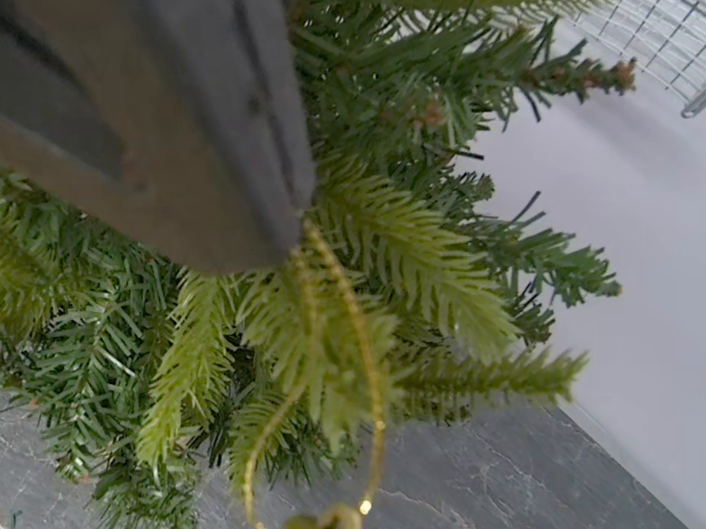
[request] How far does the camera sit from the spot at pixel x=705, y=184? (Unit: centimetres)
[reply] I'd say 46.1 cm.
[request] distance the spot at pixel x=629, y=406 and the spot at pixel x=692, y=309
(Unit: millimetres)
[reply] I'd say 89 mm.
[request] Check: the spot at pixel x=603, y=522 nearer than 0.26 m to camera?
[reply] no
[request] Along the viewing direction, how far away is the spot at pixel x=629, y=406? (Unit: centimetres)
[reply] Approximately 53.9 cm.
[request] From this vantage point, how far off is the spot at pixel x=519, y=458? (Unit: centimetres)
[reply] Estimated at 52.0 cm.
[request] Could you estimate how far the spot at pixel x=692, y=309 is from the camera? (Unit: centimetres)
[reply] It's about 49.1 cm away.
